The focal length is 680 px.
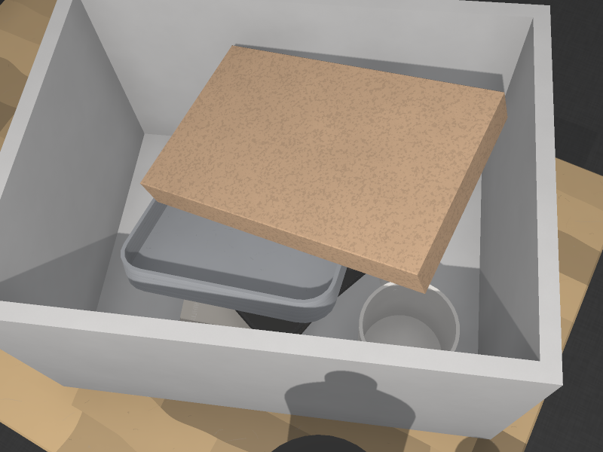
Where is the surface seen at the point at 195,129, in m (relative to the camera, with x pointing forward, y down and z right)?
(0.545, -0.078, -0.086)

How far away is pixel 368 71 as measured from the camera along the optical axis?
515 mm

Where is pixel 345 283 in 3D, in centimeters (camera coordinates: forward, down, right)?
(61.1, 5.2, 4.0)

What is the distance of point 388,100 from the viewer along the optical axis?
1.620 ft

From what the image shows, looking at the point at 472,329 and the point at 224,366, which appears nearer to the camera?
the point at 224,366

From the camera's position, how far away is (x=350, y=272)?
61.7 cm

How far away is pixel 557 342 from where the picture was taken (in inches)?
16.36

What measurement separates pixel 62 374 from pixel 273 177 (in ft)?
0.885

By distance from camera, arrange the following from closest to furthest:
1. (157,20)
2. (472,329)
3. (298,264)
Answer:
(298,264)
(157,20)
(472,329)

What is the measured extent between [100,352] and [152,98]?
0.998 ft

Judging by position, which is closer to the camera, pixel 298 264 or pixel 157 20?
pixel 298 264

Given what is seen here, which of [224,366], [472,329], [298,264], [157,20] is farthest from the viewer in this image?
[472,329]

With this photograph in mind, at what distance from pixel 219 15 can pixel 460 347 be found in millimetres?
372

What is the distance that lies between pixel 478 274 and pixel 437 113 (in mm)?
245

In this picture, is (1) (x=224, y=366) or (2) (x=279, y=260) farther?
(2) (x=279, y=260)

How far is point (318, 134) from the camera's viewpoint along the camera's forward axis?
1.639 feet

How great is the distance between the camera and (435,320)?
0.615m

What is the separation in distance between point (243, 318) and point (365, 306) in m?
0.106

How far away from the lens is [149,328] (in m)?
0.434

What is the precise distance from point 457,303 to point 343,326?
0.373 feet

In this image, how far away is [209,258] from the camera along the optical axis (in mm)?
547

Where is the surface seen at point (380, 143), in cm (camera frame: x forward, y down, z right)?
(47.6, -5.8, 5.6)

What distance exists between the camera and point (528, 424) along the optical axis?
0.606 m
